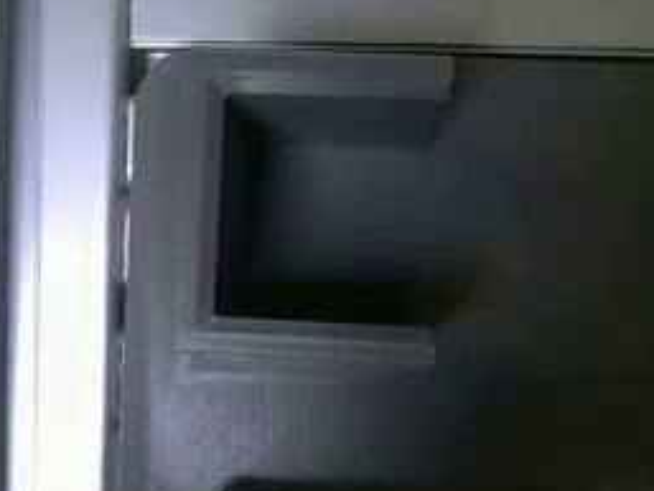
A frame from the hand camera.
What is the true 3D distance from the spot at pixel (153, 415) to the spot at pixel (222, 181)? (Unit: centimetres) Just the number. 5.0
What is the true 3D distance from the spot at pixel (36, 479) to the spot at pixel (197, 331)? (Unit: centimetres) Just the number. 6.0
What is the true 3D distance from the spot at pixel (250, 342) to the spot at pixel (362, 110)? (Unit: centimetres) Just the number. 3.3
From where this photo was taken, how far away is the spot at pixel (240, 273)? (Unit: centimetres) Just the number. 14.5
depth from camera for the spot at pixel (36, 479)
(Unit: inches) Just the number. 6.5
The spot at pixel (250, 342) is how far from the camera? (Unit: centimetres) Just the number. 12.5
